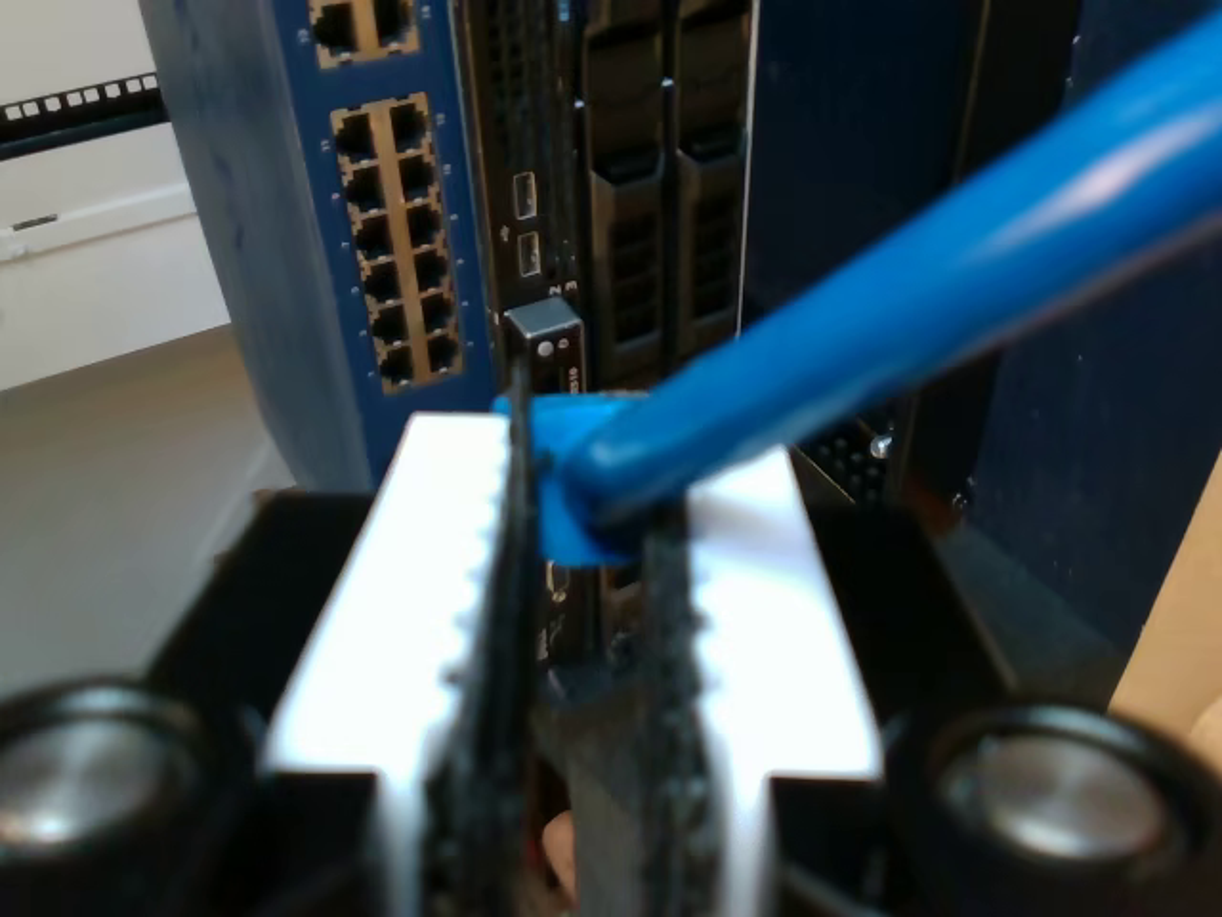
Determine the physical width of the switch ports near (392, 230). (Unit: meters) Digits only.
0.026

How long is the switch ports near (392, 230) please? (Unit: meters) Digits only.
0.087

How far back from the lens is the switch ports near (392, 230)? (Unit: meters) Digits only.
0.338

